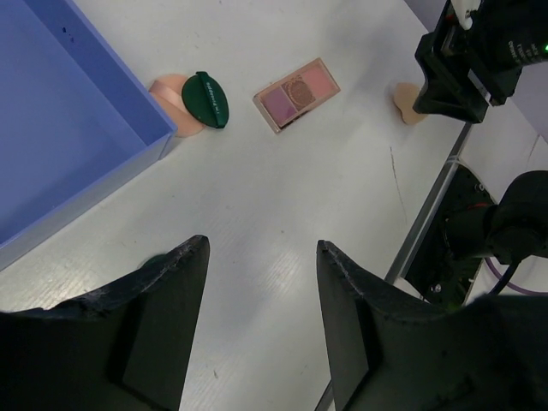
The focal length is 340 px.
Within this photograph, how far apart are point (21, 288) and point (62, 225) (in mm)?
54

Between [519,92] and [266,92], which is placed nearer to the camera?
[266,92]

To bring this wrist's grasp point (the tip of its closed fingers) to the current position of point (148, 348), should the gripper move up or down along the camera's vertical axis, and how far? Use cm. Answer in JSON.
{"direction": "down", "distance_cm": 1.8}

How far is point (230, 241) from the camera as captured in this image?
1.053 feet

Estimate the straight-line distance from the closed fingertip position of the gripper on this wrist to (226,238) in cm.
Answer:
17.5

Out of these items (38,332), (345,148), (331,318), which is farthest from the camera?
(345,148)

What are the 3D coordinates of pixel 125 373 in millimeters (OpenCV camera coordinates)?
(-31, 35, 70)

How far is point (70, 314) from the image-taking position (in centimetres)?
6.3

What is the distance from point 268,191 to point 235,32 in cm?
17.5

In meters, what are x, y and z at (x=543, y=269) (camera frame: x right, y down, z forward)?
(0.430, 0.097, 0.531)

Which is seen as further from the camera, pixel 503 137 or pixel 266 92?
pixel 503 137

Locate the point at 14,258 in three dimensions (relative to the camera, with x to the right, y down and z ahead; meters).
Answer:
(-0.181, 0.035, 0.231)

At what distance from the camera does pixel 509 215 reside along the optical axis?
340mm

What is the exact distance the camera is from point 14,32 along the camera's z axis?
26.6 centimetres

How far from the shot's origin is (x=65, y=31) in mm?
253

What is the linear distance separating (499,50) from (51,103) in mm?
354

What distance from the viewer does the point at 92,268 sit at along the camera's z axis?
0.878 feet

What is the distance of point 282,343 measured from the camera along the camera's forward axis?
0.328 meters

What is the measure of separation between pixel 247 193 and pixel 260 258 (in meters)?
0.066

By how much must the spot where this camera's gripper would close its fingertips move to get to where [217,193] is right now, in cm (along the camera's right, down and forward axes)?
(-4.8, -3.1, 17.3)

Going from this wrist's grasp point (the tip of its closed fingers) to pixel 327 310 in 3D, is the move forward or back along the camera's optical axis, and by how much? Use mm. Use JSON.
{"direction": "back", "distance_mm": 33}

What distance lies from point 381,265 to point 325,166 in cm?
13.4

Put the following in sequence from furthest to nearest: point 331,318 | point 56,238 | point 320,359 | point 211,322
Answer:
point 320,359 > point 211,322 > point 56,238 > point 331,318

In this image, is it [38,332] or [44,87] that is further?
[44,87]

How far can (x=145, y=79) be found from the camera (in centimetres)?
30.9

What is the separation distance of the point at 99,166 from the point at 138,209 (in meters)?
0.047

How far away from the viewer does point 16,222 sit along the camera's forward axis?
0.814 ft
